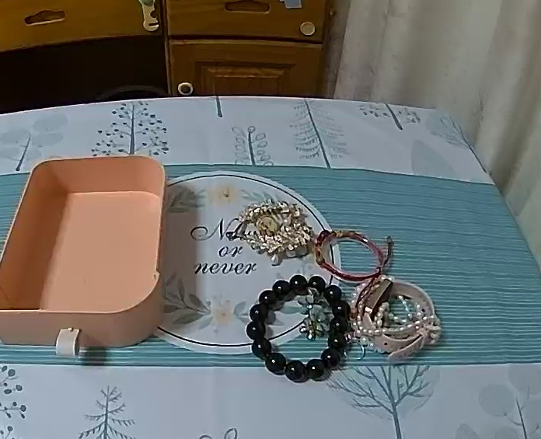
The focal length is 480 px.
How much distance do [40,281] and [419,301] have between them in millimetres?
325

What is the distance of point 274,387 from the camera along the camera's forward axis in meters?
0.338

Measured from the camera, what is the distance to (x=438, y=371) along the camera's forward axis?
1.197 ft

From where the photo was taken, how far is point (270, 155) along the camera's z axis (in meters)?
0.524

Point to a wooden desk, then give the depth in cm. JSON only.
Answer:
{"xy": [85, 19], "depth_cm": 90.3}

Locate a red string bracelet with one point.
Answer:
[350,252]

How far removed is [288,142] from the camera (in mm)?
544

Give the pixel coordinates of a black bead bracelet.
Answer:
(299,330)

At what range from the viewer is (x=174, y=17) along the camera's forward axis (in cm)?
93.3

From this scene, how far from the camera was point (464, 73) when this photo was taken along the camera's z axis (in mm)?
617

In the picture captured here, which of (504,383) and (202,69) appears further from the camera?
(202,69)

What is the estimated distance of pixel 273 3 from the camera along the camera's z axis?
0.939 m

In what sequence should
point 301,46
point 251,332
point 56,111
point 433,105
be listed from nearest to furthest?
point 251,332, point 56,111, point 433,105, point 301,46

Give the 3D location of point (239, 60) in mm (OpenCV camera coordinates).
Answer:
(-54, -355, 1028)

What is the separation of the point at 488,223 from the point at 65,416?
1.518 feet

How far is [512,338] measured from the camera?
39.8cm

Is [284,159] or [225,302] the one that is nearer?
[225,302]

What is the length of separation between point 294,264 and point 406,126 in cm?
29.4

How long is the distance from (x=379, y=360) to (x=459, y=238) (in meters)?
0.183

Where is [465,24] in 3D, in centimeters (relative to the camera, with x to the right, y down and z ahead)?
(27.8, -28.0, 59.1)

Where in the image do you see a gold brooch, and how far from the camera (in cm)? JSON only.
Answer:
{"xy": [273, 227], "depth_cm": 44.5}

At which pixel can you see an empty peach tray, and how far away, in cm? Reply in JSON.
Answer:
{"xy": [85, 268], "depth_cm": 39.2}
